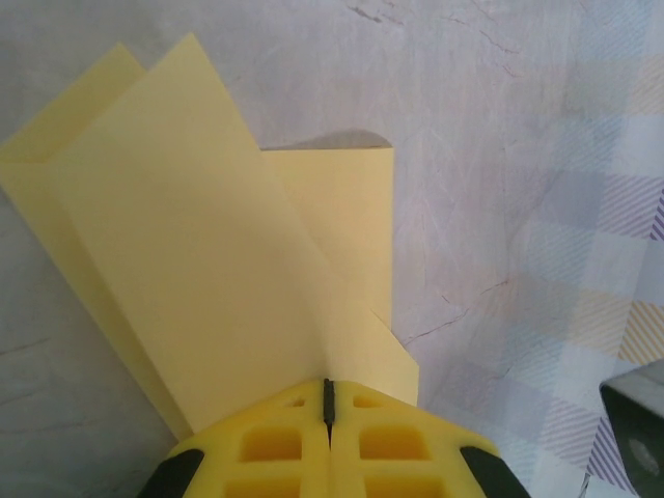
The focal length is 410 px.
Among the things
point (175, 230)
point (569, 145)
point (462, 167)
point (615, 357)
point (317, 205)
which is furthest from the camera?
point (615, 357)

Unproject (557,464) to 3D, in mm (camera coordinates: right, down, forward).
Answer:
(211, 195, 366)

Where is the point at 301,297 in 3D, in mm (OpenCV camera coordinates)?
(-5, 9, 82)

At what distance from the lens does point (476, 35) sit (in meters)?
0.112

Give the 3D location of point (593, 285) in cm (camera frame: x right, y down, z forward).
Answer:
(20.6, 2.7, 31.0)

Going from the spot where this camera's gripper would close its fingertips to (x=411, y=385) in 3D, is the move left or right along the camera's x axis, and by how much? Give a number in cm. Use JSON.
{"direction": "right", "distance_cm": 2.6}

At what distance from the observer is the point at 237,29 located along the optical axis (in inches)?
2.44

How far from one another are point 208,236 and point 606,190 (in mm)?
299

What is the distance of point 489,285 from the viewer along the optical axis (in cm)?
15.7

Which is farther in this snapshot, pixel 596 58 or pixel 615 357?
pixel 615 357

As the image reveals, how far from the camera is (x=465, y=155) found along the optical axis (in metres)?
0.122

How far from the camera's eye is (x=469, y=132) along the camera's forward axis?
0.121m

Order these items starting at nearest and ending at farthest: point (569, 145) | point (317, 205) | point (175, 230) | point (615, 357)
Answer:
point (175, 230) < point (317, 205) < point (569, 145) < point (615, 357)

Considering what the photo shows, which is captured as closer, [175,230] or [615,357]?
[175,230]

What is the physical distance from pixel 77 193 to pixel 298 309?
45mm

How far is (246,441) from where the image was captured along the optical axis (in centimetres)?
6.8

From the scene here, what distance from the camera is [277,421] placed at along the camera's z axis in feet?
0.230

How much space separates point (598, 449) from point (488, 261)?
58.8 centimetres

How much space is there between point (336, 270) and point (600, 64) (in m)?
0.204

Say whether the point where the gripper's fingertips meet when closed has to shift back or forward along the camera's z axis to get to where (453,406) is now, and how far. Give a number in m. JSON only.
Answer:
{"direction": "forward", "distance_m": 0.064}

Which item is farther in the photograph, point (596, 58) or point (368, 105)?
point (596, 58)

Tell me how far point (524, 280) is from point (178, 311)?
0.549 ft

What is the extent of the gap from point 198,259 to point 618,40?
263 mm

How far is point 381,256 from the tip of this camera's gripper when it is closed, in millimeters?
37

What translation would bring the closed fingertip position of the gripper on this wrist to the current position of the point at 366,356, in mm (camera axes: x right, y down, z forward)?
(9, -8, 11)

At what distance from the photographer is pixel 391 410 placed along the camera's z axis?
74 mm

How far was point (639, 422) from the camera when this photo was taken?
0.366 feet
